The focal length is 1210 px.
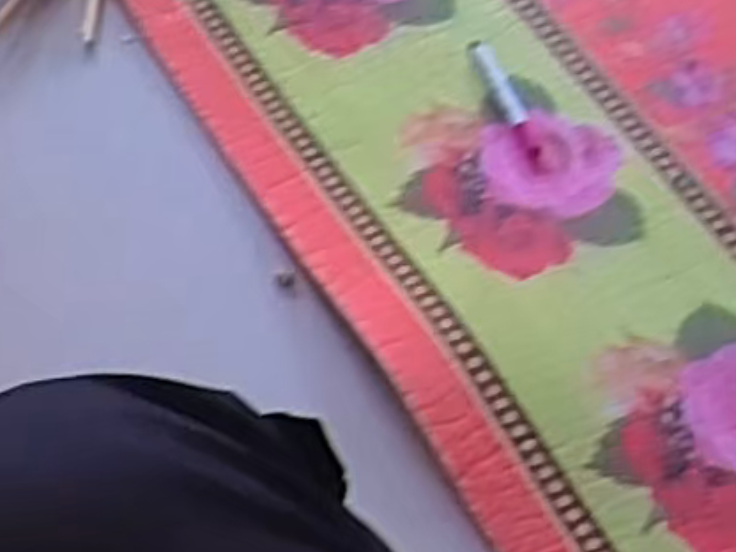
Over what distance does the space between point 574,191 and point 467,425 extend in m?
0.201

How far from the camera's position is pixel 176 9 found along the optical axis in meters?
0.924

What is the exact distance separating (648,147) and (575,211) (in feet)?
0.251

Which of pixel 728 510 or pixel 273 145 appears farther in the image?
pixel 273 145

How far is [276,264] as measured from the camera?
824 mm

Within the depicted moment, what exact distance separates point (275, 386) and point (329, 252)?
9.9 centimetres

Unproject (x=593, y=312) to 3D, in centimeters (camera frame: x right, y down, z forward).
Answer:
(14.5, 2.4, 80.4)

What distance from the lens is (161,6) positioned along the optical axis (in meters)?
0.924

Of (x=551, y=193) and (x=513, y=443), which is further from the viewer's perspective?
(x=551, y=193)

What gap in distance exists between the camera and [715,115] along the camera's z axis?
901 millimetres

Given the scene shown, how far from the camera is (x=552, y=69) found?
0.912 metres

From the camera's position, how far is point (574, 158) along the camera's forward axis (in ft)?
2.876

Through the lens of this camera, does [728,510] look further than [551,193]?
No

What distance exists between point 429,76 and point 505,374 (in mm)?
249

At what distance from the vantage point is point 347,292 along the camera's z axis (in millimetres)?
801

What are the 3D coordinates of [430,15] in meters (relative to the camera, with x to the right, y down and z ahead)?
(0.046, -0.198, 0.940)

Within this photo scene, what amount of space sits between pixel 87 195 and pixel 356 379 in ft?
0.796

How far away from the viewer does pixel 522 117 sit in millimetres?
884

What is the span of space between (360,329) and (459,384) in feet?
0.237

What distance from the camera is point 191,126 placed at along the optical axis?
880 mm

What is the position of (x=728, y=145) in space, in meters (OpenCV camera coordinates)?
(0.252, -0.090, 0.887)
